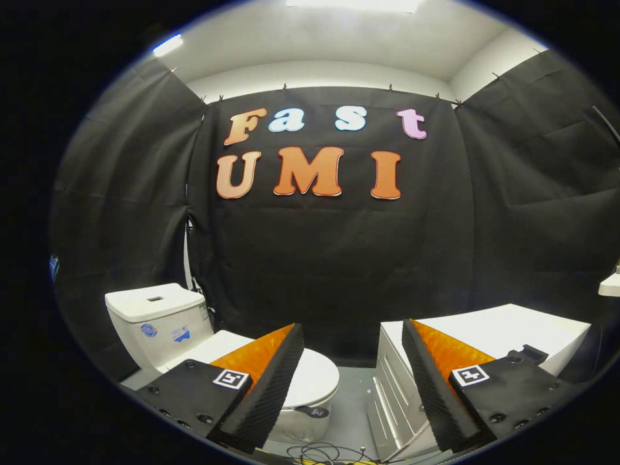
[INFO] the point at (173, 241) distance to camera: 125 cm
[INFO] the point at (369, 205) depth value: 109 cm
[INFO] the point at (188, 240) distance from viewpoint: 139 cm
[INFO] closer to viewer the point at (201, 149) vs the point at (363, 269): the point at (363, 269)
